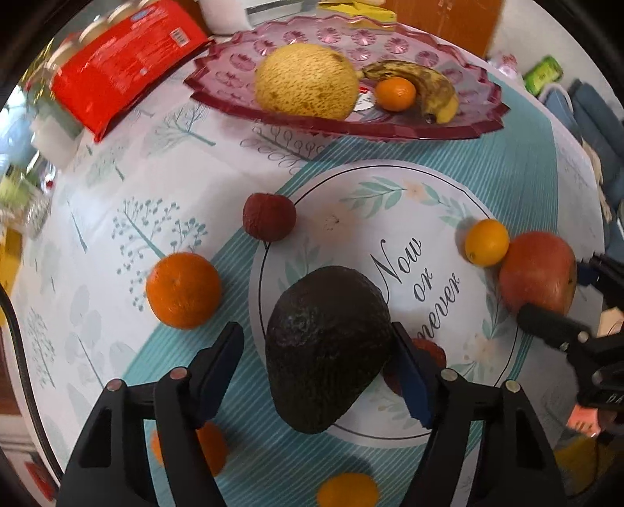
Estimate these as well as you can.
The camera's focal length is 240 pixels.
Question: what is distance of the surface at (228, 86) to the camera
Measure in mm. No need to be exact.
Answer: 153 mm

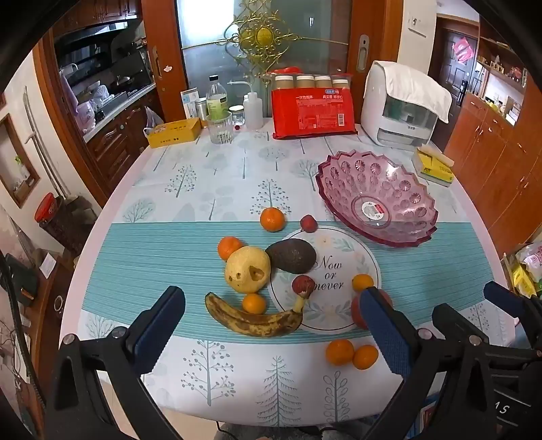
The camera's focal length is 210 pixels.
Question: what is distance of the surface at (377, 69) to the camera
Measure in mm. No need to be exact.
Answer: 430 mm

